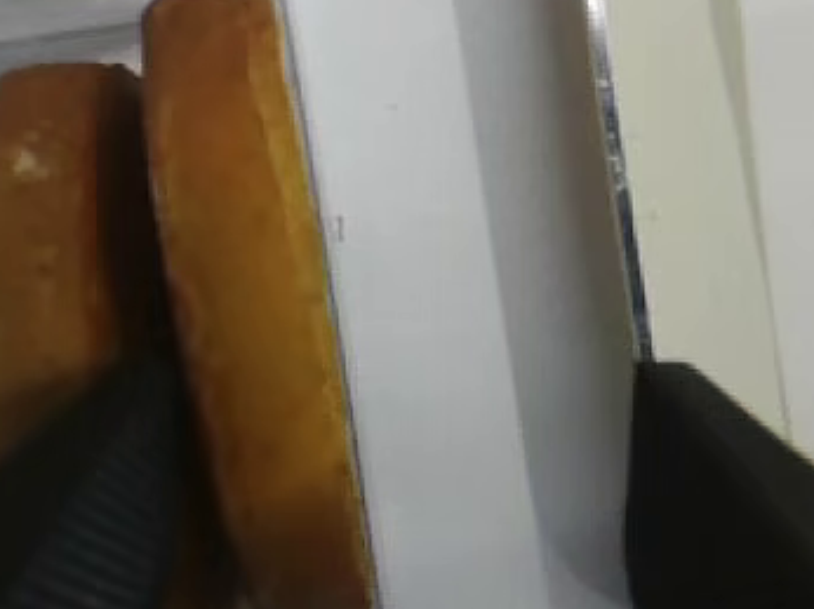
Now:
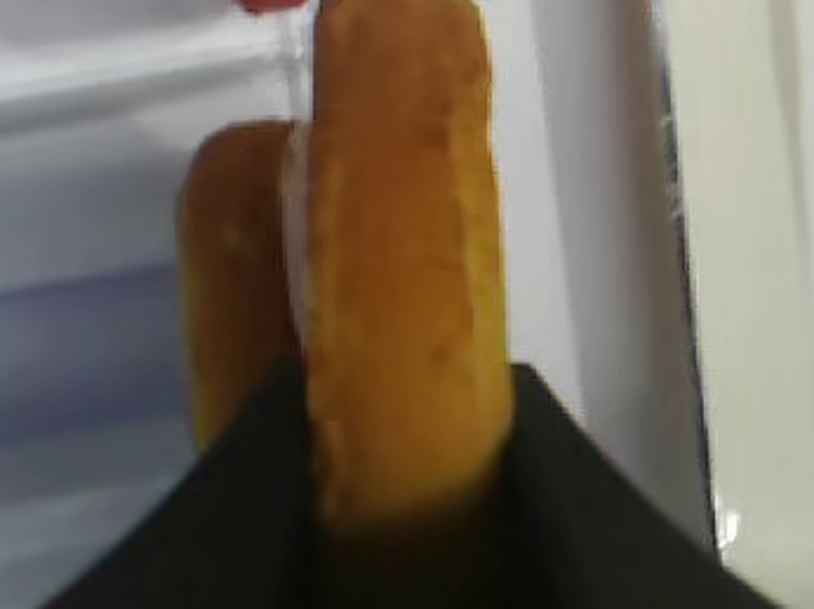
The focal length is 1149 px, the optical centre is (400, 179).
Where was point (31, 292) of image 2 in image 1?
out of view
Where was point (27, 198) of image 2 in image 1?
out of view
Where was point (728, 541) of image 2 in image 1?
hidden
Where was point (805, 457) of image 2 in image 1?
hidden
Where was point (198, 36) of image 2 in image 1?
[75, 6]
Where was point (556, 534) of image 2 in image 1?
on the gripper
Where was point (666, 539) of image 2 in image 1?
on the gripper
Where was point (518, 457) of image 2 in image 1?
on the gripper
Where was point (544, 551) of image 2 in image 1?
on the gripper
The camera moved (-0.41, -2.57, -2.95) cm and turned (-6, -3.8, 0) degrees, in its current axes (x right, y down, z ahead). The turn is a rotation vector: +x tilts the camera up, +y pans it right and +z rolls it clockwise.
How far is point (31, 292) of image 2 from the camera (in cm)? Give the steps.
Match in image 1: out of view, so can't triangulate
Depth ≈ 26.4 cm
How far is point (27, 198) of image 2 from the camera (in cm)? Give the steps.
Match in image 1: out of view, so can't triangulate
Depth ≈ 26.0 cm
